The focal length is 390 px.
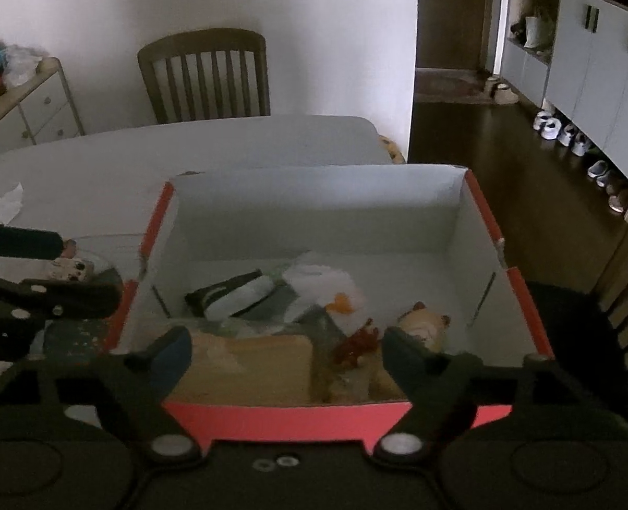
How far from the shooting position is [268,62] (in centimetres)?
119.7

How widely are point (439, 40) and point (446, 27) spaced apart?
12.5cm

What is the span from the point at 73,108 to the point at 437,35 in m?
2.539

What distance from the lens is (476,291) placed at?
1.046 feet

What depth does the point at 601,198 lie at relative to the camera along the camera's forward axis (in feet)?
5.424

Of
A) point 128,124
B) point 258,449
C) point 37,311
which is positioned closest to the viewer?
point 258,449

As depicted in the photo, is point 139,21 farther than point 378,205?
Yes

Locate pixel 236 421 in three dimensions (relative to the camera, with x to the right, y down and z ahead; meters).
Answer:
(-0.041, 0.091, 0.196)

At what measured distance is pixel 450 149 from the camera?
196.4cm

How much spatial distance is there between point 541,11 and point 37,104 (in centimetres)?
302.6

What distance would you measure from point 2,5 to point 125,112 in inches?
27.73

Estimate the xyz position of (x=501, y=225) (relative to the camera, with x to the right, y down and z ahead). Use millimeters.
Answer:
(822, -123, 1558)

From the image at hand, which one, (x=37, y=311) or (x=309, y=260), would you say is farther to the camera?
(x=309, y=260)

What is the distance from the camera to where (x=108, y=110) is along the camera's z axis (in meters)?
1.254

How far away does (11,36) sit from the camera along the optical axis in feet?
3.097

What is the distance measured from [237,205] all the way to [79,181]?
36.6 centimetres

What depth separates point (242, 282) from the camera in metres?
0.350

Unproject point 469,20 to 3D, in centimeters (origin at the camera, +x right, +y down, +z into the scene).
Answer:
(122.9, -178.0, 241.4)

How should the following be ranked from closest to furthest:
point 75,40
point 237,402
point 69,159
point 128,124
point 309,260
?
point 237,402 < point 309,260 < point 69,159 < point 75,40 < point 128,124

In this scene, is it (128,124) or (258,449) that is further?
(128,124)

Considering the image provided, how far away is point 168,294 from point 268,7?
1.109 m

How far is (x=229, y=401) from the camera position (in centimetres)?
24.4

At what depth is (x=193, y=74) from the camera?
46.69 inches
